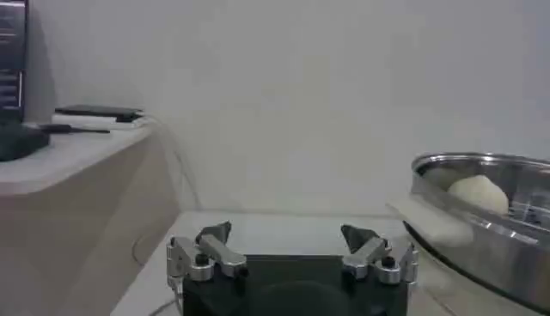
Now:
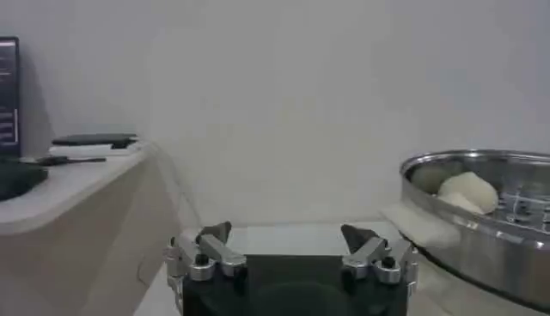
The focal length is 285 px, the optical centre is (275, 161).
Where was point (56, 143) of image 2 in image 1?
[59, 111]
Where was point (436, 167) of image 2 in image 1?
[448, 167]
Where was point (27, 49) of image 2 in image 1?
[37, 13]
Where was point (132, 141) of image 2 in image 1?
[137, 116]
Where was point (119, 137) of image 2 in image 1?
[124, 111]
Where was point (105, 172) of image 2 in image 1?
[107, 144]
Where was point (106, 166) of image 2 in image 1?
[109, 138]
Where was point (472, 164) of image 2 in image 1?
[485, 168]
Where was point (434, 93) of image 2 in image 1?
[448, 93]
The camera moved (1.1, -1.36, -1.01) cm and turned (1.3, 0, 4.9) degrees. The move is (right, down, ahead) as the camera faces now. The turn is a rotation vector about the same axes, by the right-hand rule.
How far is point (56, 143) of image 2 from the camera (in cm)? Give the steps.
Match in image 1: (59, 111)
Lens distortion: small
Without the rotation = (59, 111) rotated by (-1.3, 0, -4.9) degrees = (56, 136)
Shift in y = 136 - 143 = -7 px, too small to triangulate
Depth ≈ 59.3 cm
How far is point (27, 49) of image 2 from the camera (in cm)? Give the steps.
Match in image 1: (37, 13)
Lens distortion: small
Without the rotation = (37, 13) rotated by (-1.3, 0, -4.9) degrees = (28, 42)
Shift in y = 42 - 49 = -7 px, too small to triangulate
Depth ≈ 61.0 cm
